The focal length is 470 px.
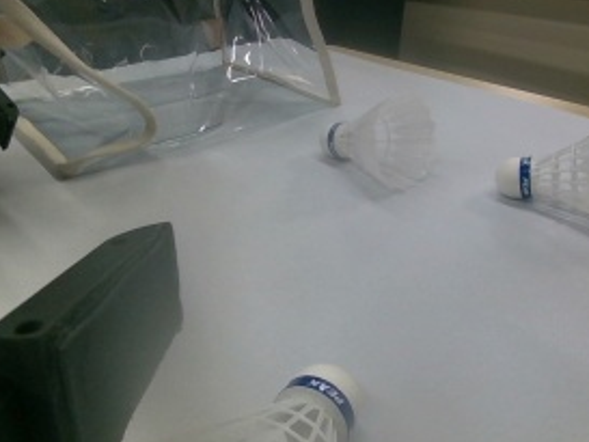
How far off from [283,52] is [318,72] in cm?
3.6

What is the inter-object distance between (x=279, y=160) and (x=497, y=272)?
18.0cm

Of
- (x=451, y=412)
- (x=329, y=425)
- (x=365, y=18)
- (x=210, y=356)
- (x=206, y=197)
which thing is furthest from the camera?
(x=365, y=18)

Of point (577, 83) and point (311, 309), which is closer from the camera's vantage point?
point (311, 309)

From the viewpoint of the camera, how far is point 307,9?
14.93 inches

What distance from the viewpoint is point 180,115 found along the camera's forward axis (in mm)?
426

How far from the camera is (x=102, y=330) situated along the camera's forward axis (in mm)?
70

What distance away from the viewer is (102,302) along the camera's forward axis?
70mm

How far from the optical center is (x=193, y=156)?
0.358 meters

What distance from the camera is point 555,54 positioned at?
1.366m

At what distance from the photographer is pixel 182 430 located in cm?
16.6

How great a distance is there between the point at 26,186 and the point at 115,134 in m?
0.080

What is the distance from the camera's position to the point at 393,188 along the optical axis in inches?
11.91

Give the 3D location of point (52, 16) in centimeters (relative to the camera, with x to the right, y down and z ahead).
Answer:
(-18.8, -16.2, 38.8)

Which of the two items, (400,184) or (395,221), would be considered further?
(400,184)

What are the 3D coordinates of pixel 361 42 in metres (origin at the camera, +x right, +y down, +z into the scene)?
(0.182, -0.483, 1.237)

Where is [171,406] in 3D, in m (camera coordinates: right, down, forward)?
(-0.043, 0.066, 0.175)

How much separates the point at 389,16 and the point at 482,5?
18.22 inches

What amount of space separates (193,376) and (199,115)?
289 mm

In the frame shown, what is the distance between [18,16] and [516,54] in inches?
61.66

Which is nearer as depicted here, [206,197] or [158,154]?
[206,197]

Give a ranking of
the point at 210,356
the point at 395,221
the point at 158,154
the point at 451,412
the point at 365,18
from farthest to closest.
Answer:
the point at 365,18 > the point at 158,154 > the point at 395,221 > the point at 210,356 > the point at 451,412

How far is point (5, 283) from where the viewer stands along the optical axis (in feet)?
0.793
